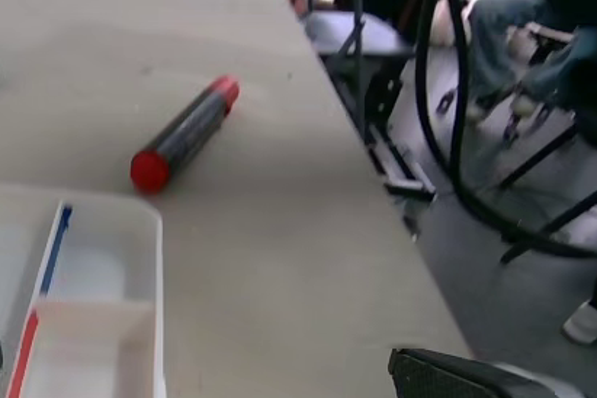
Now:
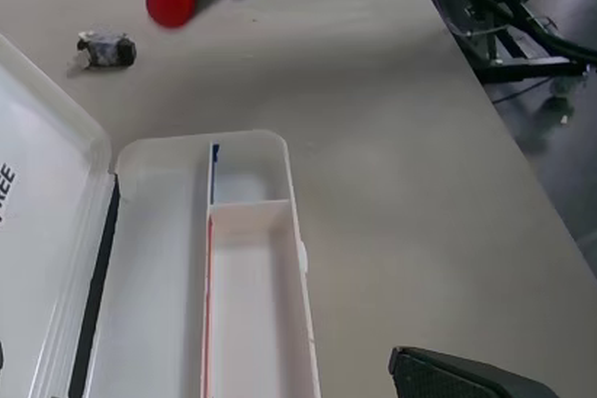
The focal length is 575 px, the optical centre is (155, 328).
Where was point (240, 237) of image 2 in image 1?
[76, 346]
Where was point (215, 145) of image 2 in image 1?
[66, 208]
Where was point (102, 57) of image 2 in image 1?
out of view
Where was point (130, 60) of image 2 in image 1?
out of view
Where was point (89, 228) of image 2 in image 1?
out of view
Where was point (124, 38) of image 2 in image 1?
out of view
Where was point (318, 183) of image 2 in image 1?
[194, 282]
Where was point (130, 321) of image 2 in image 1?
out of view
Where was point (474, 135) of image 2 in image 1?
[377, 254]
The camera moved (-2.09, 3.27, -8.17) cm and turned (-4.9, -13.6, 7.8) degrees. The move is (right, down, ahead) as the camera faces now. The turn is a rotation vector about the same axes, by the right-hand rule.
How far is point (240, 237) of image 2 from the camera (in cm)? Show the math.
In image 1: (76, 346)
Lens distortion: small
Without the rotation = (76, 346) rotated by (4.9, 13.6, -7.8) degrees = (213, 298)
Shift in y = 298 - 237 = 61 px
Pixels from centre = 298 - 328 = -30 px
Depth = (focal length · move down - pixels from centre · move ahead) / shift = (575 · 3.27 - (-30) · (-8.17)) / 61 = (1880.25 - 245.1) / 61 = 1635.15 / 61 = 26.8 cm
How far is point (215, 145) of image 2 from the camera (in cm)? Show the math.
In image 1: (66, 208)
Lens distortion: small
Without the rotation = (66, 208) rotated by (4.9, 13.6, -7.8) degrees = (184, 161)
Shift in x = 184 - 215 = -31 px
Pixels from centre = 184 - 155 = 29 px
Depth = (focal length · move right - pixels from centre · move ahead) / shift = (575 · (-2.09) - 29 · (-8.17)) / (-31) = (-1201.75 - (-236.93)) / (-31) = -964.82 / (-31) = 31.1 cm
